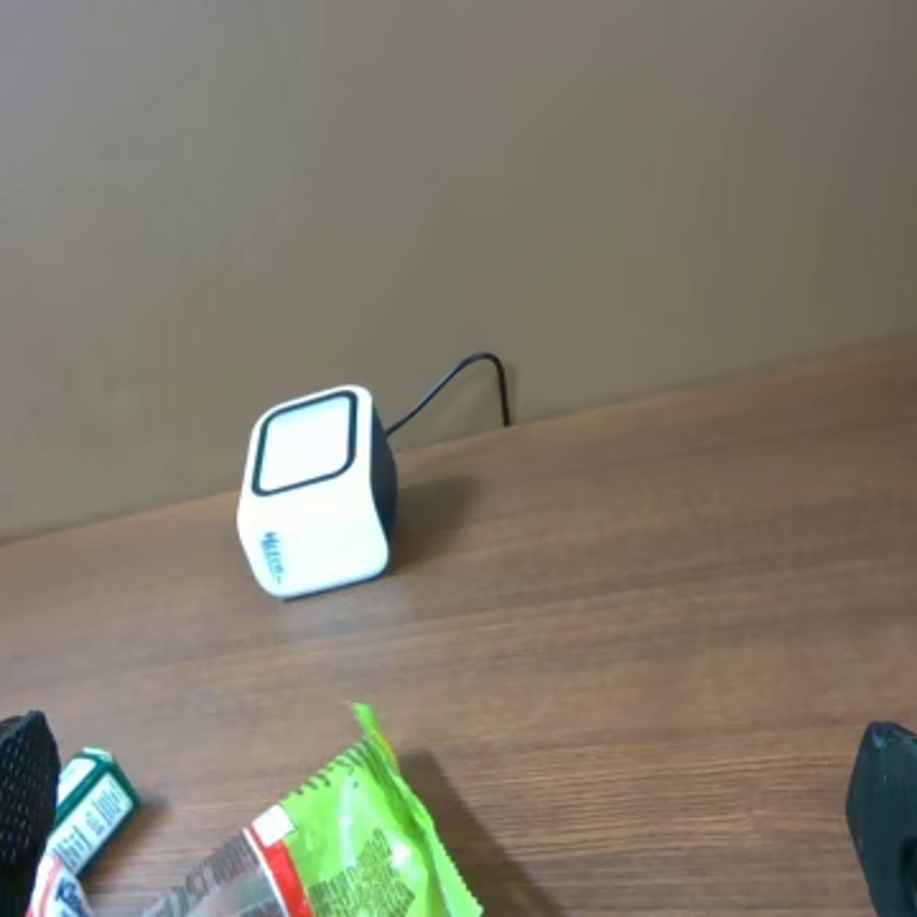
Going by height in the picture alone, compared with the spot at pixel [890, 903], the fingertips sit higher.
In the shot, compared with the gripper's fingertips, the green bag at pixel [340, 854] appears lower.
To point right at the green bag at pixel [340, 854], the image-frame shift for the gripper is down.
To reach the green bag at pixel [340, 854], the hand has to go left.
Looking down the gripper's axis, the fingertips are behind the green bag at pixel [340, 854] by 12.9 cm.
